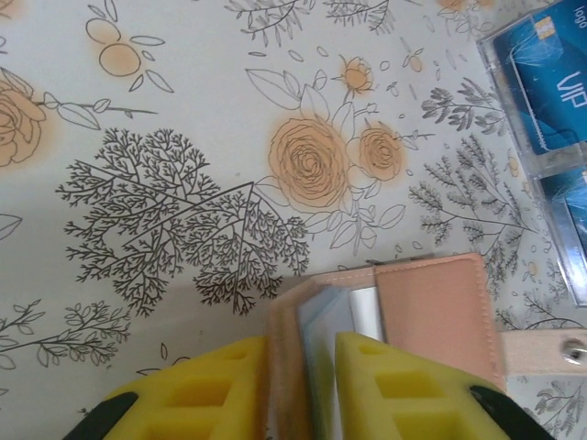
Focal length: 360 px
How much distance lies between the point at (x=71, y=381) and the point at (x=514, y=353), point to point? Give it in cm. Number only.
18.4
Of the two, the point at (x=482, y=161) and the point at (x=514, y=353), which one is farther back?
point at (x=482, y=161)
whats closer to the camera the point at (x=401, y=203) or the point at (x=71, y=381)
point at (x=71, y=381)
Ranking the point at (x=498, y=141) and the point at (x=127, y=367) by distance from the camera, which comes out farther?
point at (x=498, y=141)
